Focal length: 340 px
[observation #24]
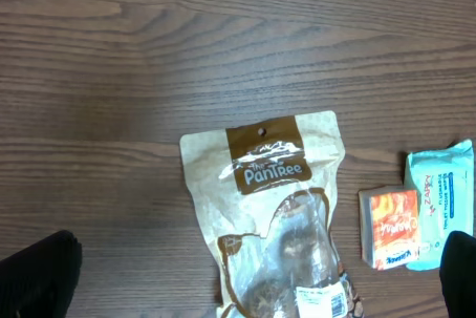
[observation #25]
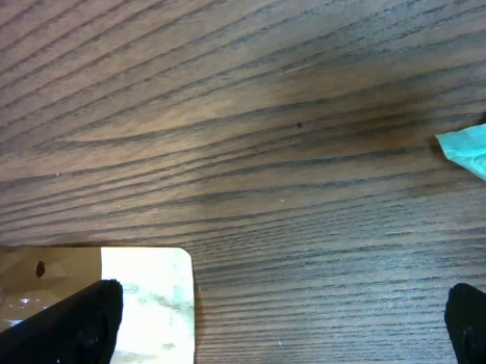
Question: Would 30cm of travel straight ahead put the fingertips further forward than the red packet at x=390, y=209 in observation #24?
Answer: Yes.

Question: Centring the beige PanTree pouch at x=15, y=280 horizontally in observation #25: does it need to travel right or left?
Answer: Right.

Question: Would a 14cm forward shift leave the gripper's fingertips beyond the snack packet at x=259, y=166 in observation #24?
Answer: No.

